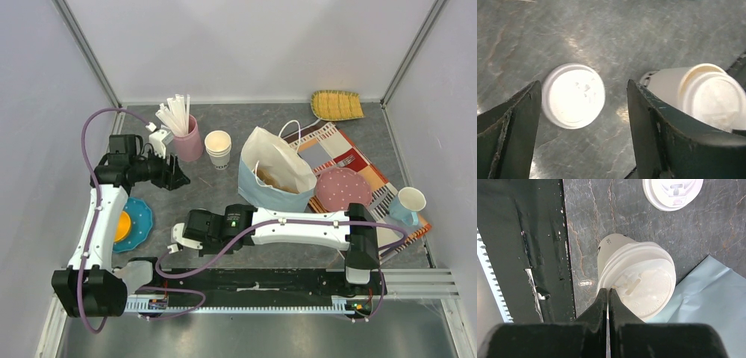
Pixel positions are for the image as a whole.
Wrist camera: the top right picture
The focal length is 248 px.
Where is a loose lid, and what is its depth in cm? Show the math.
Position in the image: (573, 94)
Edge pixels: (573, 63), (573, 128)
Span in the image = 128 − 63 = 65 px
Real span ≈ 8.8 cm
Depth = focal length × real span / span in the image = 248 × 8.8 / 65 = 33.6 cm
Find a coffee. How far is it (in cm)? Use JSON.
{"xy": [706, 94], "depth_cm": 27.5}
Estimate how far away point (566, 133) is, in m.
0.348
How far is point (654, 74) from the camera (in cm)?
36.0
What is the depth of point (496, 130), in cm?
7.8
